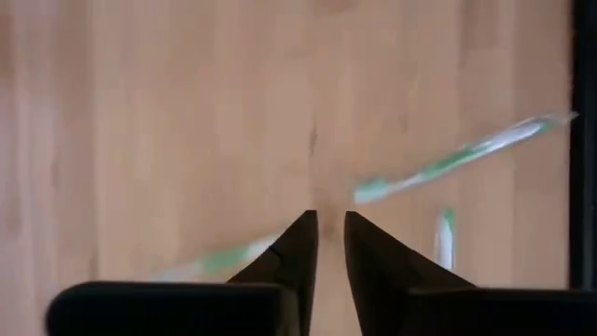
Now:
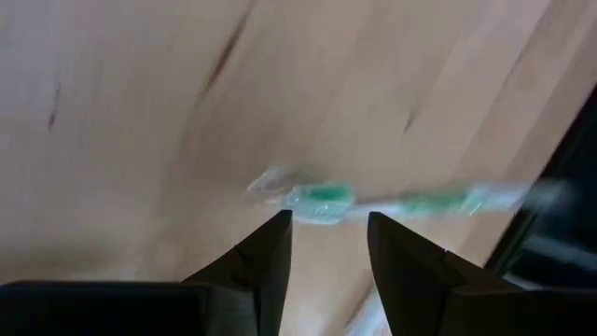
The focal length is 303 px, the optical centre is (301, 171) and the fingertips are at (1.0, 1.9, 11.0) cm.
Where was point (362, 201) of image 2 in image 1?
[398, 179]
